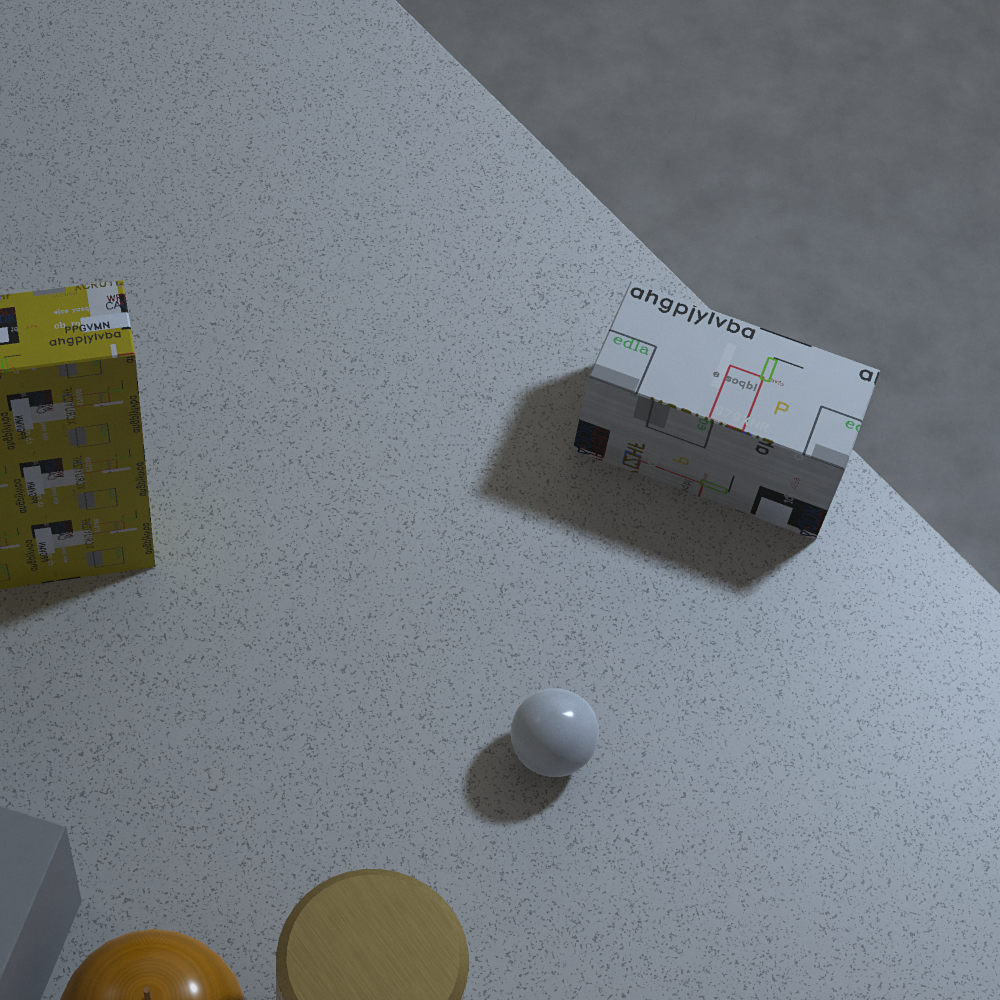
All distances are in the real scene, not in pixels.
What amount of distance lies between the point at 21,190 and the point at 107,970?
0.45 meters

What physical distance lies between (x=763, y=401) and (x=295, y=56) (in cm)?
35.2

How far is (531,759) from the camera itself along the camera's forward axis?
3.255 feet

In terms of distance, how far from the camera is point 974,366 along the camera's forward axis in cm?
229.4

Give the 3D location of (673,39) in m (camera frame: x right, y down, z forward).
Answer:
(0.194, -0.514, 2.489)

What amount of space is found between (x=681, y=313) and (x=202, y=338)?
242 millimetres

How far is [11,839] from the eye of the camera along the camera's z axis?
2.913 ft

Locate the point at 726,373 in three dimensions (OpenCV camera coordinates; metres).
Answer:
(0.107, -0.060, 1.057)

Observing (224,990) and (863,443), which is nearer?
(224,990)

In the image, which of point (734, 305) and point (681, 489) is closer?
point (681, 489)

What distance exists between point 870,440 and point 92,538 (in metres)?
1.34

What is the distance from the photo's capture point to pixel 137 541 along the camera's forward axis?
3.375ft

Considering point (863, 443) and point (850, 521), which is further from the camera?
point (863, 443)

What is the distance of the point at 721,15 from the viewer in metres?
2.51

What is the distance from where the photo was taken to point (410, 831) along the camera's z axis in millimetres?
996

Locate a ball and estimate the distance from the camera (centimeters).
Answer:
[554,732], 98.5 centimeters

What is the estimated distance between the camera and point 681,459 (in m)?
1.08

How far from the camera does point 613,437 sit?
3.555ft
